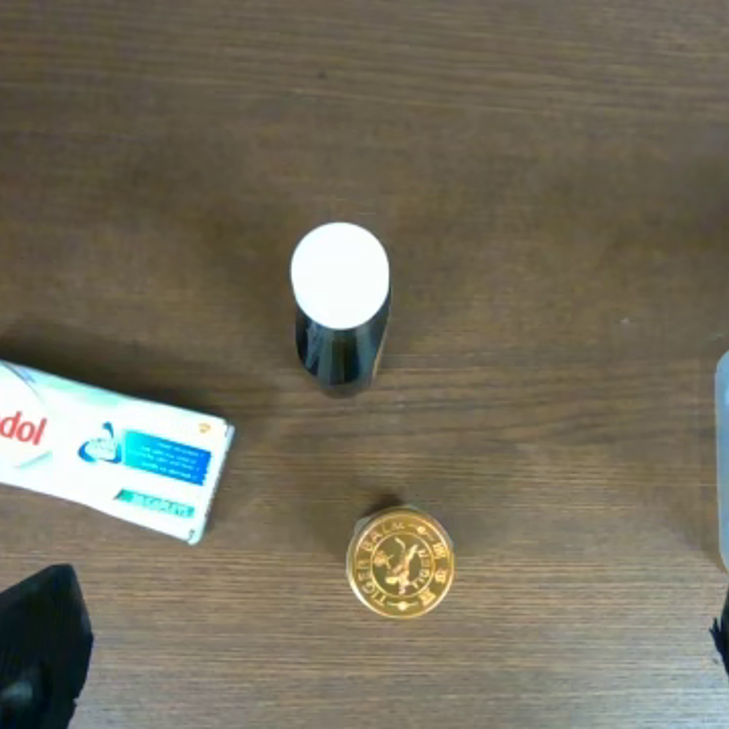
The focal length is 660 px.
Getting the TCP in line with the white cap at pixel (339, 256) takes 2.1 centimeters to the left and 1.4 centimeters up.
Right now, the gold round lid at pixel (401, 549) is 15.2 centimeters from the gripper tips.
Along the tool axis, the white cap at pixel (339, 256) sits beyond the tool tip by 12.5 centimeters.
